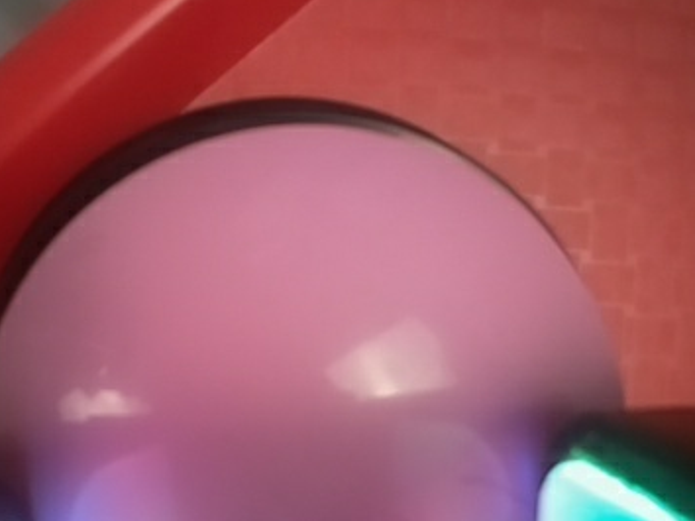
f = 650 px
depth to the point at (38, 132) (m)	0.079
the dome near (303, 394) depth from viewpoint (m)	0.064
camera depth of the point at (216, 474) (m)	0.062
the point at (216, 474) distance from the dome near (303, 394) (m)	0.012
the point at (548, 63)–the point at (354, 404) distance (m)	0.070
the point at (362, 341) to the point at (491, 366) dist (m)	0.014
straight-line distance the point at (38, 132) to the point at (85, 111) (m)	0.007
